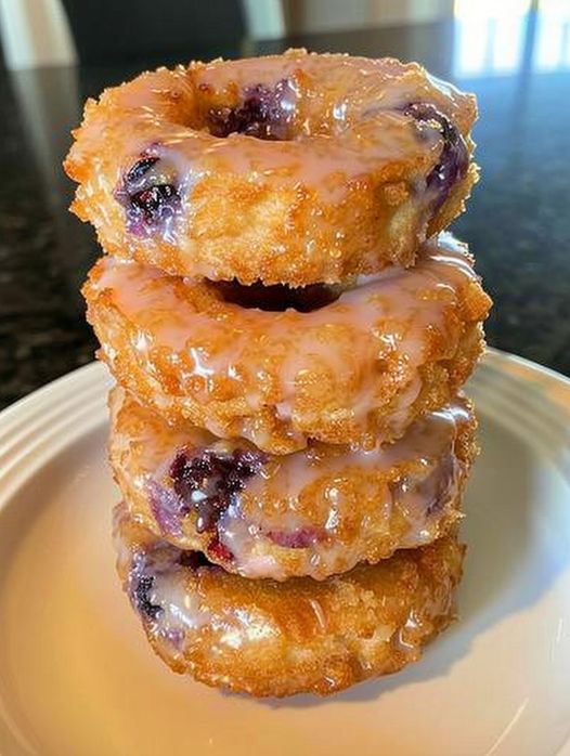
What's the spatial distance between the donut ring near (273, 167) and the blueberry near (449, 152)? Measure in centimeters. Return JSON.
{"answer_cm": 3.6}
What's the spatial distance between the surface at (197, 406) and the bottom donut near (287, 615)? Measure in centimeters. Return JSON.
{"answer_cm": 5.6}
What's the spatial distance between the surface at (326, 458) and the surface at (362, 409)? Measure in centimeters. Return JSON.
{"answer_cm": 2.4}
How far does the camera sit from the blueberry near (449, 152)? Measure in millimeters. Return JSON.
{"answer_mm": 296}
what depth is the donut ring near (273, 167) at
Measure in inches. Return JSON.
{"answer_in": 11.2}
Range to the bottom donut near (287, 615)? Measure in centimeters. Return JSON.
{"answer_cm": 32.4}
